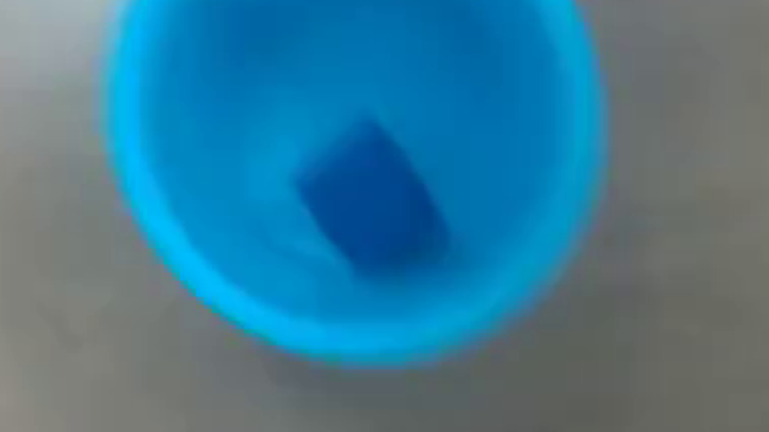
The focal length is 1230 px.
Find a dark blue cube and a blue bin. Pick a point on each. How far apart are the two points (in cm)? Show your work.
Dark blue cube: at (370, 194), depth ≈ 29.2 cm
Blue bin: at (350, 99), depth ≈ 31.7 cm
Difference in the image plane ≈ 2.5 cm
Depth difference = 31.7 − 29.2 = 2.5 cm
Total distance = √(difference in the image plane² + depth difference²) = √(2.5² + 2.5²) = 3.5 cm
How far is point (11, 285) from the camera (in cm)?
33.3
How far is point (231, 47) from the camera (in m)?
0.312
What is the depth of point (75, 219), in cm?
33.0
